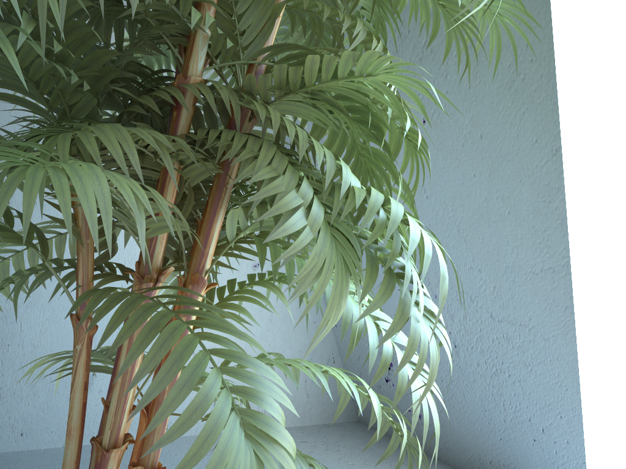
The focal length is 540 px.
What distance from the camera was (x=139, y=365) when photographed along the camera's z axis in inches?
26.4

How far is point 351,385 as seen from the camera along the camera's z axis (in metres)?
0.76

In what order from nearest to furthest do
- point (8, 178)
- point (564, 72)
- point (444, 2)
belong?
point (8, 178), point (444, 2), point (564, 72)

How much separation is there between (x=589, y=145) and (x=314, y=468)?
1.23 metres

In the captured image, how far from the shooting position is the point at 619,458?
2065 millimetres

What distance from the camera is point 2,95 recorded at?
0.58 meters

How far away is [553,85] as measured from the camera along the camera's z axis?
1.33 meters

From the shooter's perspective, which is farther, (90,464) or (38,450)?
(38,450)

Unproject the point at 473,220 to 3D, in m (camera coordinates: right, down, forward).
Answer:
(0.50, -0.04, 1.68)

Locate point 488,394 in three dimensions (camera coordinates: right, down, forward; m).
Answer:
(0.64, 0.59, 1.99)

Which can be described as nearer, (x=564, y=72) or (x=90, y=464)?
(x=90, y=464)

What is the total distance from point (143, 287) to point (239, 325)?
153 centimetres

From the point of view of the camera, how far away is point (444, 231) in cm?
179

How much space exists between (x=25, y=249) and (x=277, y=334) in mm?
1544

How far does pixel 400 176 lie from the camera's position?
2.50 feet

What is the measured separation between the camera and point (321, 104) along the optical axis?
2.42 ft

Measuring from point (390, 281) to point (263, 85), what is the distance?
1.00 ft

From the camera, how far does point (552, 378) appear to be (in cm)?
174

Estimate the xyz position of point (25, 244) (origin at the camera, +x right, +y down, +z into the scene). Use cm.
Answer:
(-33, 1, 62)

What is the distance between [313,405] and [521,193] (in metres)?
1.45

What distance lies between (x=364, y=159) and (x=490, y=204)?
881 millimetres

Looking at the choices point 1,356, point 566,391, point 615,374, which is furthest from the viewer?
point 615,374

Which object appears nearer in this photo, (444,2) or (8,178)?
(8,178)
